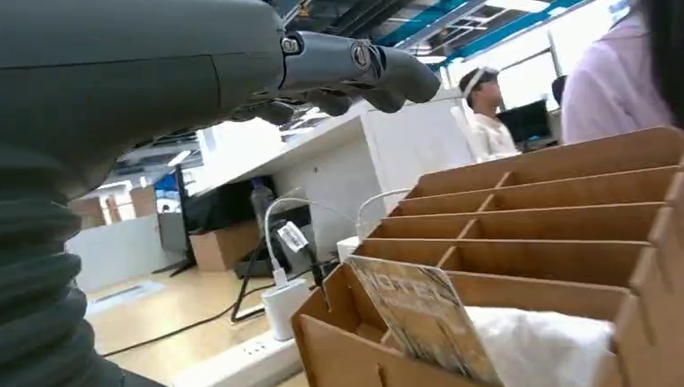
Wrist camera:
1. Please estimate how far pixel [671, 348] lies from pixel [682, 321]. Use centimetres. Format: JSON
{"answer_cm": 1.5}
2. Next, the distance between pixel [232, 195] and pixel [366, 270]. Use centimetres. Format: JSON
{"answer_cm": 94.9}
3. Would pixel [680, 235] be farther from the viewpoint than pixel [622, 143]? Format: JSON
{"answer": false}
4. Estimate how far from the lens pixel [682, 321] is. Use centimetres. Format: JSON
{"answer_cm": 15.0}
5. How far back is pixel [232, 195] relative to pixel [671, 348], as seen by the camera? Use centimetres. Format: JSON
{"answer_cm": 90.3}
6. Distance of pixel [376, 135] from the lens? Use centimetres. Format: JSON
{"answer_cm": 48.1}
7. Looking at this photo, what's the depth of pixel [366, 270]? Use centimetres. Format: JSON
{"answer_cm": 15.0}
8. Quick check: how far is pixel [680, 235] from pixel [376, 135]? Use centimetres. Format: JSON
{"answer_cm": 35.2}
